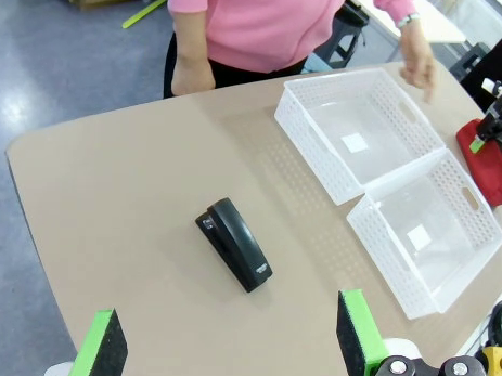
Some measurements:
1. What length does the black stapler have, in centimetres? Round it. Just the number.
11
